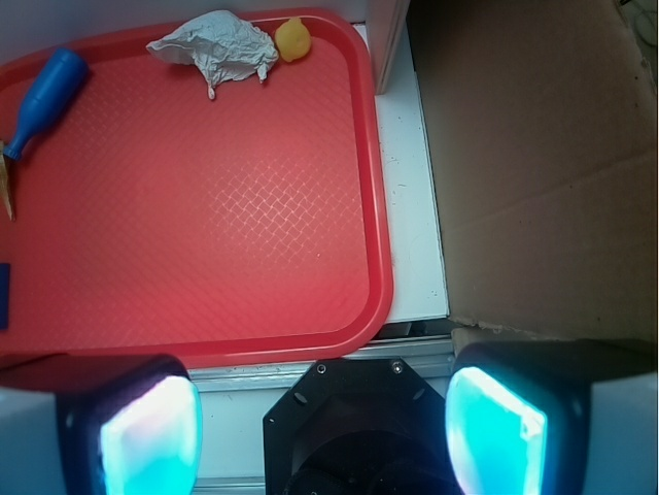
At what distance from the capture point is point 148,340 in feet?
0.987

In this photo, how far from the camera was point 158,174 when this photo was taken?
1.029 ft

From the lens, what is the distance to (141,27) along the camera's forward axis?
11.68 inches

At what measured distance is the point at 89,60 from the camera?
0.317 meters

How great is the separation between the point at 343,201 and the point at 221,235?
0.115 meters

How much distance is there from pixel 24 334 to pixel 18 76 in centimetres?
26.3

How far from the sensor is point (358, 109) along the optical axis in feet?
1.010

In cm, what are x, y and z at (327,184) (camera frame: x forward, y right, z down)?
(31.5, 1.4, -6.3)

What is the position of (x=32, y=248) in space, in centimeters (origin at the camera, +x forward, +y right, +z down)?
(30.8, -27.0, -0.4)

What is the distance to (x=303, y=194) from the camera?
1.029 feet

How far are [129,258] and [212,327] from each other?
3.95 inches

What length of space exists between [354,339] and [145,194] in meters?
0.231

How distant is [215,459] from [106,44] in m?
0.404

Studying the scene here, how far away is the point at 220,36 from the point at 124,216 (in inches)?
7.19

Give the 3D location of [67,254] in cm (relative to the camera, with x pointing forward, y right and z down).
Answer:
(30.7, -23.1, 0.2)

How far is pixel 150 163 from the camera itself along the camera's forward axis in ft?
1.032

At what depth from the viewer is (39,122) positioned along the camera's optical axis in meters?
0.301

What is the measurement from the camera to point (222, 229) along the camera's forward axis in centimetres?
31.0
